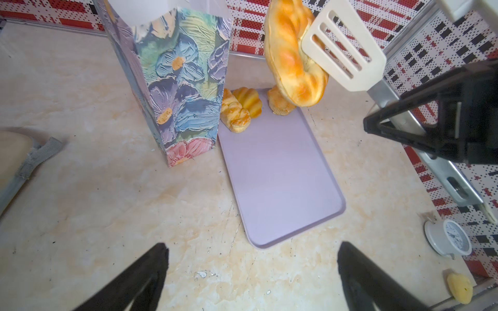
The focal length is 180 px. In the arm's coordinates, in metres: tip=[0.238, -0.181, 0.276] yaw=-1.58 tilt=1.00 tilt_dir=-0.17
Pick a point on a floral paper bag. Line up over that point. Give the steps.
Floral paper bag: pixel (172, 51)
Where the gripper would land: (214, 259)
Gap right in the image ≈ -0.081 m
Gap up in the image ≈ 0.180 m
Image right, in the arm's axes = (cos(yaw), sin(yaw)) = (cos(-1.58), sin(-1.58)) = (-0.009, -1.000)
Image up, in the arm's axes = (-sin(yaw), cos(yaw)) = (1.000, -0.009)
Move = gap right × image right + gap up × image up = -0.081 × (-0.009, -1.000) + 0.180 × (1.000, -0.009) = (0.181, 0.079) m
Goal = tip + move = (0.238, -0.181) + (0.181, 0.079) = (0.419, -0.102) m
Distance to move = √(0.181² + 0.079²) = 0.197 m
Lined up to begin with (within 0.02 m)? 0.197 ≥ 0.02, so no
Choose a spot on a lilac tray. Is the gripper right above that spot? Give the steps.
Lilac tray: pixel (289, 197)
Where the gripper would land: (214, 259)
Gap right in the image ≈ 0.161 m
Gap up in the image ≈ 0.118 m
Image right, in the arm's axes = (cos(yaw), sin(yaw)) = (cos(-1.58), sin(-1.58)) = (-0.009, -1.000)
Image up, in the arm's axes = (-sin(yaw), cos(yaw)) = (1.000, -0.009)
Move = gap right × image right + gap up × image up = 0.161 × (-0.009, -1.000) + 0.118 × (1.000, -0.009) = (0.117, -0.162) m
Goal = tip + move = (0.238, -0.181) + (0.117, -0.162) = (0.355, -0.343) m
Distance to move = √(0.117² + (-0.162)²) = 0.200 m
Lined up (within 0.02 m)? 0.200 ≥ 0.02, so no
